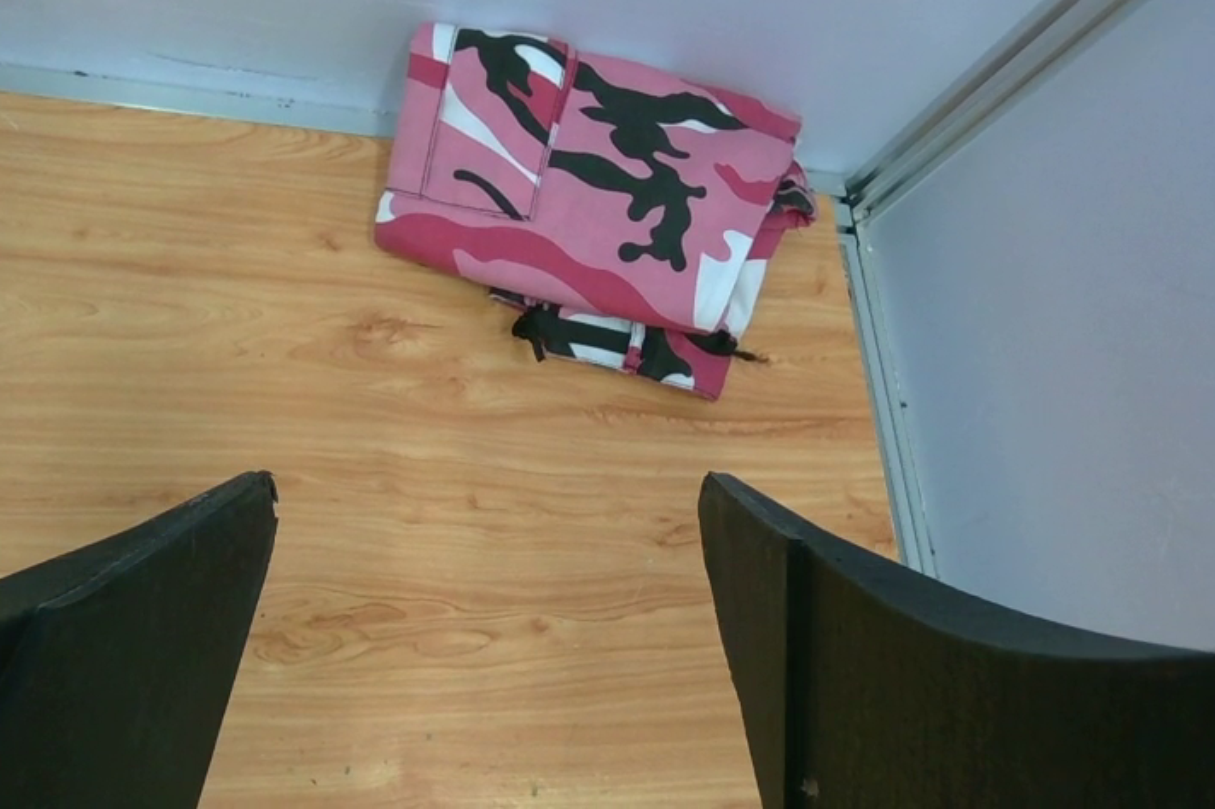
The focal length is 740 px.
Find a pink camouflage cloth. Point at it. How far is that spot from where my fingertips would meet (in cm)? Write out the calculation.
Where the fingertips would meet: pixel (484, 492), depth: about 14.9 cm
Pink camouflage cloth: pixel (598, 190), depth: about 45.6 cm
Forward = object depth - fingertip depth = 45.6 - 14.9 = 30.7 cm
Right of the fingertips: about 5.9 cm
Down from the fingertips: about -14.7 cm
Total distance = sqrt(forward^2 + right^2 + down^2) = sqrt(30.7^2 + 5.9^2 + (-14.7)^2) = 34.5 cm
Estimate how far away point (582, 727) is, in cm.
42.1
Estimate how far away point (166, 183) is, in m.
0.471
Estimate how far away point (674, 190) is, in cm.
45.8
